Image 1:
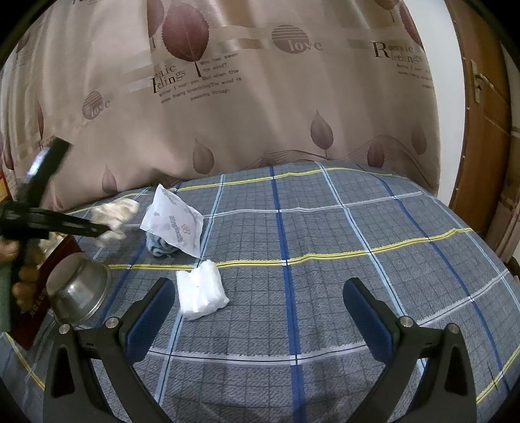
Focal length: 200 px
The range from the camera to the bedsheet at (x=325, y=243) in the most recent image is 235 millimetres.
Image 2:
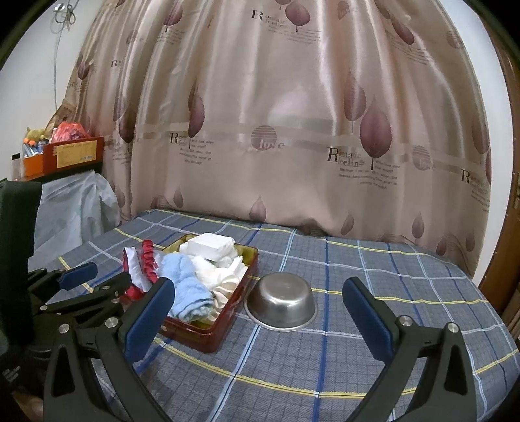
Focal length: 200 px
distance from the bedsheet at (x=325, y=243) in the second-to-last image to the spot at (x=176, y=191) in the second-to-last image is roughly 324 millimetres
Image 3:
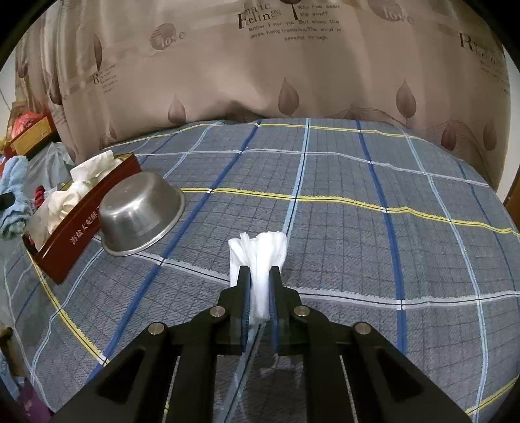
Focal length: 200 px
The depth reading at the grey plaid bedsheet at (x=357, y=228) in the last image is 174 millimetres.
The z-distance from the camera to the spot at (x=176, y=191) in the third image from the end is 405 millimetres.
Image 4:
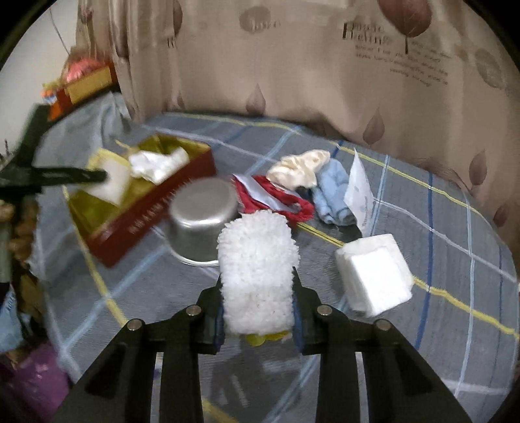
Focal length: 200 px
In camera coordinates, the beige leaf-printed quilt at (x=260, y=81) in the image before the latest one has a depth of 344 millimetres.
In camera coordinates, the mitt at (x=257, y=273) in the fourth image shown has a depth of 97 millimetres.
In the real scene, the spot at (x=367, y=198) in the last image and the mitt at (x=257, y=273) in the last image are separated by 178 millimetres, point to point.
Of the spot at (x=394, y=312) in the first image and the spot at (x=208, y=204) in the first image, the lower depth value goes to the spot at (x=394, y=312) in the first image.
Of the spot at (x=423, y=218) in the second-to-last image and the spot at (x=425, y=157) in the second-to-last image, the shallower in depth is the spot at (x=423, y=218) in the second-to-last image.
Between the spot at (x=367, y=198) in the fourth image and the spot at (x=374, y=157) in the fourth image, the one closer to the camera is the spot at (x=367, y=198) in the fourth image.
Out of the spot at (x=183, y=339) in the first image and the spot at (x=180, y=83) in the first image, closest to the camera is the spot at (x=183, y=339) in the first image.
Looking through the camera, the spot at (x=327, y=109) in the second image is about 472 millimetres away.
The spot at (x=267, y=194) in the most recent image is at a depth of 211 millimetres.
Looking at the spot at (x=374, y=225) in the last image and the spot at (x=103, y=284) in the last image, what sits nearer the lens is the spot at (x=103, y=284) in the last image.
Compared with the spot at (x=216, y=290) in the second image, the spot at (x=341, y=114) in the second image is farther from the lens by 168 millimetres.
